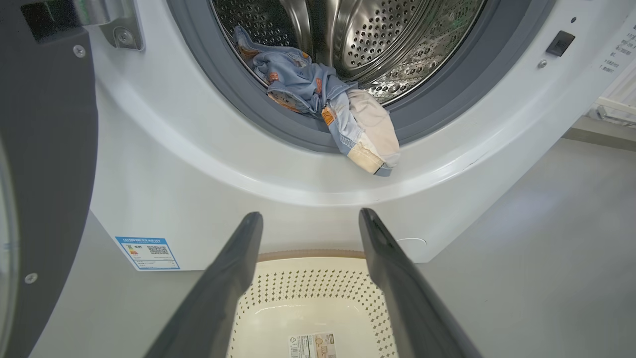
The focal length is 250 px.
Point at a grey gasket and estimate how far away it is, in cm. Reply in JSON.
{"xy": [511, 20], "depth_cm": 22.3}
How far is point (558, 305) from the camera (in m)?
0.535
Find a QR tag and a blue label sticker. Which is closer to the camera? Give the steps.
QR tag: pixel (308, 344), depth ~ 39.1 cm
Blue label sticker: pixel (149, 251), depth ~ 35.3 cm
Compare the depths: 35.3 < 39.1
Answer: blue label sticker
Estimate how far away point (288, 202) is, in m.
0.319
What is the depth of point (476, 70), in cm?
25.4
